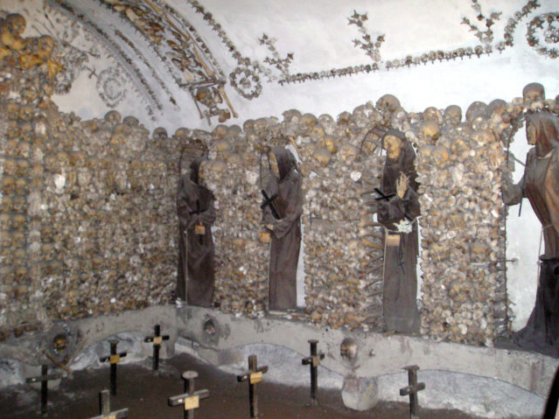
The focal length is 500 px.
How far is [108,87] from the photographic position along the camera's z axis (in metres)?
6.99

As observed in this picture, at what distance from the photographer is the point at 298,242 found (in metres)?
6.33

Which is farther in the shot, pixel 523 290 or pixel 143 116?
pixel 143 116

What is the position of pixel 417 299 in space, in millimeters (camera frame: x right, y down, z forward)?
(1539, 1003, 5540)

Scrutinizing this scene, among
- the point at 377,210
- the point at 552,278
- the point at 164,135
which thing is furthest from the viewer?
the point at 164,135

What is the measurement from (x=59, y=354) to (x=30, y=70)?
11.4 feet

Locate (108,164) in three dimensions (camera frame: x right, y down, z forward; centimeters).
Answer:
(-233, -62, 675)

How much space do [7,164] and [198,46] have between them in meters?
2.72

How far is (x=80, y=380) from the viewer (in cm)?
632

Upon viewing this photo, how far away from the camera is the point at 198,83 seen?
6956 mm

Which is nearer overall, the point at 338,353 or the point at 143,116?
the point at 338,353

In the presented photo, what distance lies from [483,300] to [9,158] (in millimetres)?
5408

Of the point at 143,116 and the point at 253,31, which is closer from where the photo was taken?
the point at 253,31

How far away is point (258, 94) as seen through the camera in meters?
6.60

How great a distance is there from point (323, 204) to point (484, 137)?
188cm

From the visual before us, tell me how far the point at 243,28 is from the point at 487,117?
2.97 m

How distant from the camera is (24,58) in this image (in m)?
5.86

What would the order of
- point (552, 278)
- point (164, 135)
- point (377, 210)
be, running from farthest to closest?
1. point (164, 135)
2. point (377, 210)
3. point (552, 278)

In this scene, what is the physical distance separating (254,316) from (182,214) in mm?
1875

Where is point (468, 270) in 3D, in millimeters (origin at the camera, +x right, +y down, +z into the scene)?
(1827, 592, 4814)

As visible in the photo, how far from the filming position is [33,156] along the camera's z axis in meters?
5.99

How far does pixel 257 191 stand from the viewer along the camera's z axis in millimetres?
6449

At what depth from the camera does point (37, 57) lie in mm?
5943
